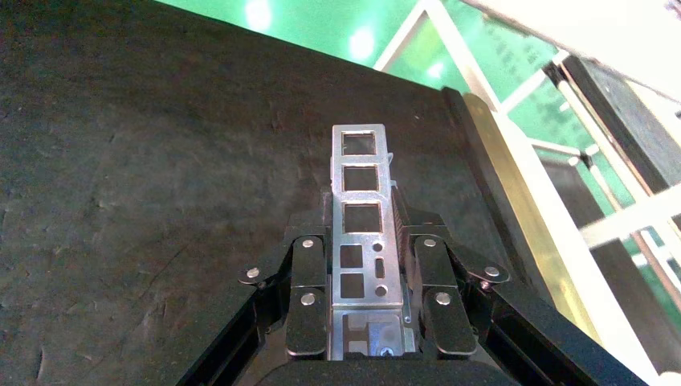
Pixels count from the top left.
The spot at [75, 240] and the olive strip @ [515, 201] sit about 328 mm from each other.
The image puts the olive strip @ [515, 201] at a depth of 324 mm.
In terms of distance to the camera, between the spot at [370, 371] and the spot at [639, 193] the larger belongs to the spot at [639, 193].
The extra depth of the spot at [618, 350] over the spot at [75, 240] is 198 mm.
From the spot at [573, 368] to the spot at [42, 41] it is 273 mm.
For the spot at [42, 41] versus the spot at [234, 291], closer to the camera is the spot at [234, 291].
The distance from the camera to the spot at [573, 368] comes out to 77 mm.
